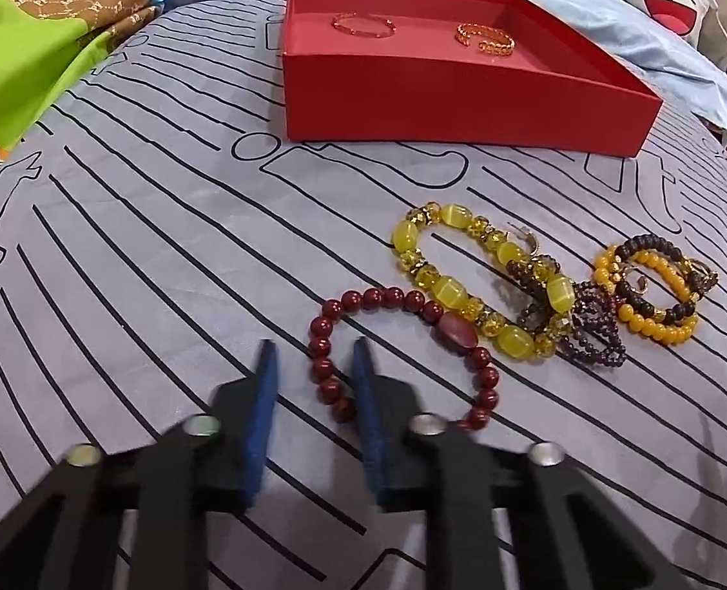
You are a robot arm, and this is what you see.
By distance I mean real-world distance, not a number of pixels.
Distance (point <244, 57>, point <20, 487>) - 11.9 in
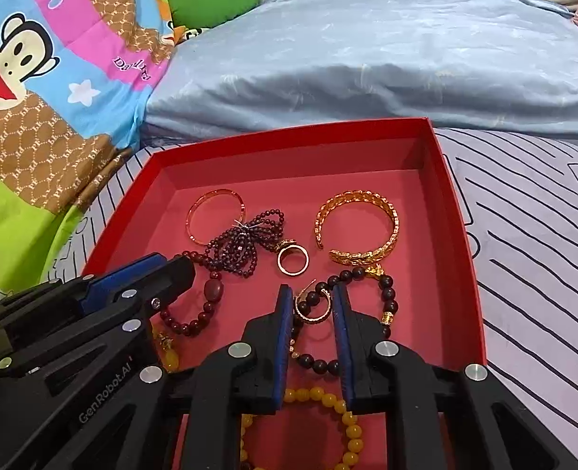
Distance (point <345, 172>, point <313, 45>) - 10.5 in
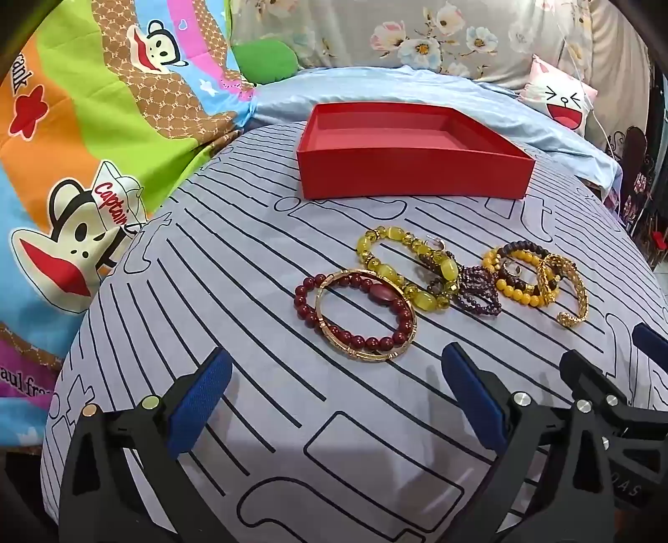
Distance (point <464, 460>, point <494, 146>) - 13.1 in
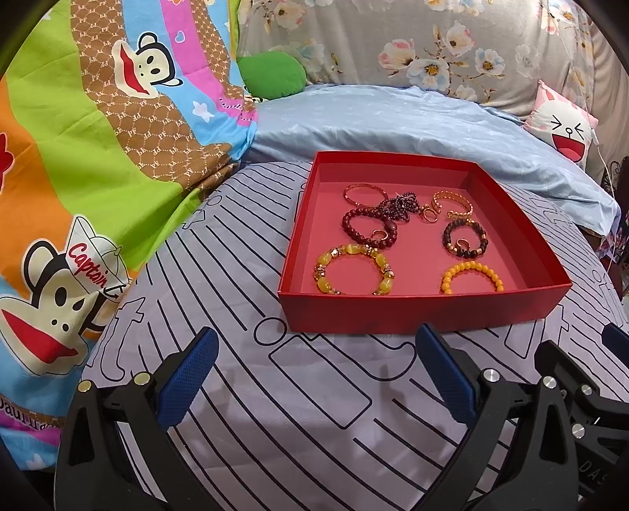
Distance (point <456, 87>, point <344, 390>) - 53.2 in
